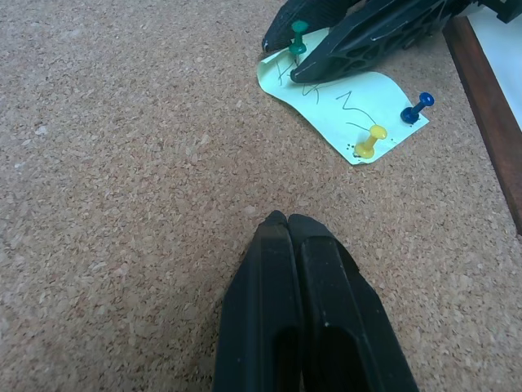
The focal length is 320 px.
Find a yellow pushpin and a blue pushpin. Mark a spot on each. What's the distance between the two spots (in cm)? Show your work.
Yellow pushpin: pixel (364, 150), depth ≈ 12.8 cm
Blue pushpin: pixel (410, 113), depth ≈ 14.0 cm
Difference in the image plane ≈ 3.0 cm
Depth difference = 14.0 - 12.8 = 1.2 cm
Straight-line distance = √(difference in the image plane² + depth difference²) = √(3.0² + 1.2²) = 3.2 cm
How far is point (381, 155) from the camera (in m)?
0.130
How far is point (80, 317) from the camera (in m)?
0.086
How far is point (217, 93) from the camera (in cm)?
14.0
